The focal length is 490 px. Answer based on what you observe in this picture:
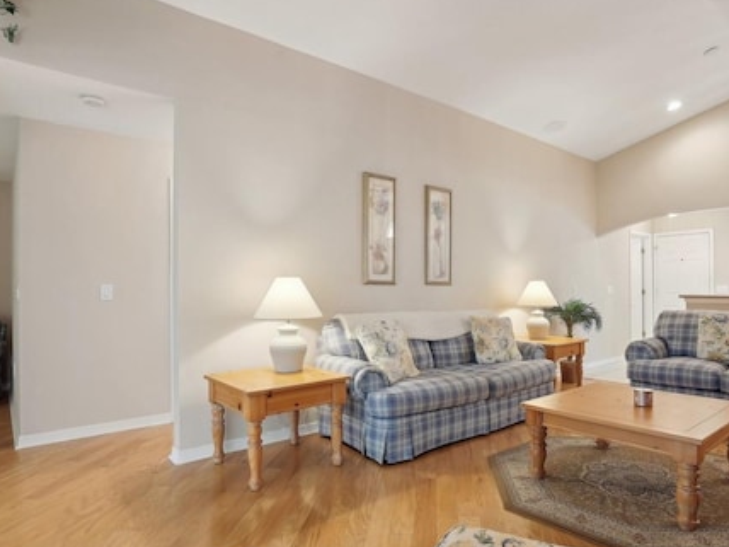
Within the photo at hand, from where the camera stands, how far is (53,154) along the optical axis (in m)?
3.69

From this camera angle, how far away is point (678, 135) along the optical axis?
555 centimetres

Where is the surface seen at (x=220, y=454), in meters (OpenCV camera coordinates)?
(-0.89, 1.13, 3.10)

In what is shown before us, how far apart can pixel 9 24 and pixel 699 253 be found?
8306 millimetres

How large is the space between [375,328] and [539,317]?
7.67 ft

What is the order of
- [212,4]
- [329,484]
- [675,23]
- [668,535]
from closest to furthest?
[668,535]
[329,484]
[212,4]
[675,23]

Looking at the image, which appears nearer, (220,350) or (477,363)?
(220,350)

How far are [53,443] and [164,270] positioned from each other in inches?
56.8

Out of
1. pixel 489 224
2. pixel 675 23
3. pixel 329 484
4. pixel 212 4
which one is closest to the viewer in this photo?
pixel 329 484

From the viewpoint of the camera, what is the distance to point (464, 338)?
417cm

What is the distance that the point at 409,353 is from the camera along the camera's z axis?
351cm

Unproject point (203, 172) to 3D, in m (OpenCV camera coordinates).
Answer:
(-1.02, -0.64, 3.29)

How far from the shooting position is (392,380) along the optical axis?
322 cm

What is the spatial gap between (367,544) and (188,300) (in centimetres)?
190

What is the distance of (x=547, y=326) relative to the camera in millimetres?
4993

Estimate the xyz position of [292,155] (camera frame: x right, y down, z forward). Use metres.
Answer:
(-0.51, -0.84, 3.67)

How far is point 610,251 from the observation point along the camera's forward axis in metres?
6.54

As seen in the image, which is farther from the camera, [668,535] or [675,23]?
[675,23]

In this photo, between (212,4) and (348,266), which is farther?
(348,266)

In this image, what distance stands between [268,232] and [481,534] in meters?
2.65

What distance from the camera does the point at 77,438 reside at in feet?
11.9

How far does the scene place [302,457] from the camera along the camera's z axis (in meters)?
3.16

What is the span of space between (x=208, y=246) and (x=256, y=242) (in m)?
0.33
